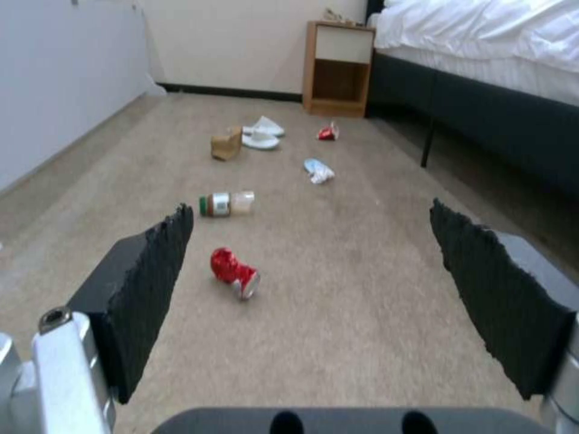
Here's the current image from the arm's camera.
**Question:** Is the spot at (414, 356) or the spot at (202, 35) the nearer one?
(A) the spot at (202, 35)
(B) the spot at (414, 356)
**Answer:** (B)

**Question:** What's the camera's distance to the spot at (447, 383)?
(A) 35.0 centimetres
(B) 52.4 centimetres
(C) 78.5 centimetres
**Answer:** (B)

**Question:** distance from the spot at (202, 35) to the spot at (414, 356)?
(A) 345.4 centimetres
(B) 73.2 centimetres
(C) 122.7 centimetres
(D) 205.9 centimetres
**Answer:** (D)

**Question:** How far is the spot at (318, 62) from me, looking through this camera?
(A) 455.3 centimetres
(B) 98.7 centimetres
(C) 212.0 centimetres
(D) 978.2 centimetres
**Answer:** (C)

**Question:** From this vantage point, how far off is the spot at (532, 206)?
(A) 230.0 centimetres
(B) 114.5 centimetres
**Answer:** (B)

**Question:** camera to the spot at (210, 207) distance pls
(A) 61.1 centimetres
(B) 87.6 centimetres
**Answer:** (B)

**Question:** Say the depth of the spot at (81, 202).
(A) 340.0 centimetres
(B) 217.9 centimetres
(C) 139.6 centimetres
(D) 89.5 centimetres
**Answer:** (D)

